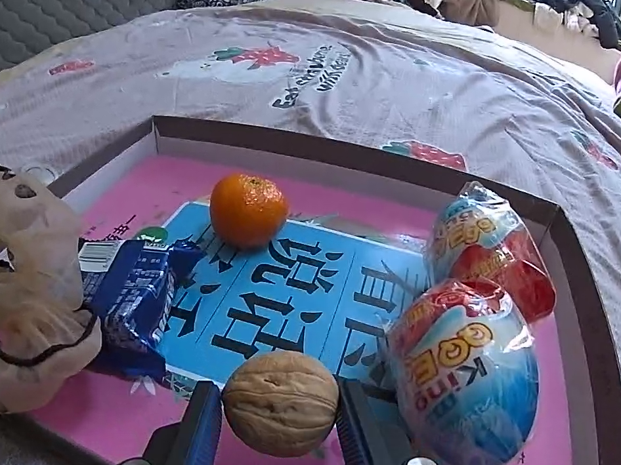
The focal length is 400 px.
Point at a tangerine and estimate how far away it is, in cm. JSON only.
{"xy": [249, 210], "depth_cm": 19.5}
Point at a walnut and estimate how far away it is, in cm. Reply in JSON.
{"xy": [281, 410], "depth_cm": 10.6}
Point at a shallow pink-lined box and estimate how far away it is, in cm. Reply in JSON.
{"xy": [589, 302], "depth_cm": 16.0}
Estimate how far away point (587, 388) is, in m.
0.14
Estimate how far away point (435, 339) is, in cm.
11.6
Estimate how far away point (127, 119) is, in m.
0.33
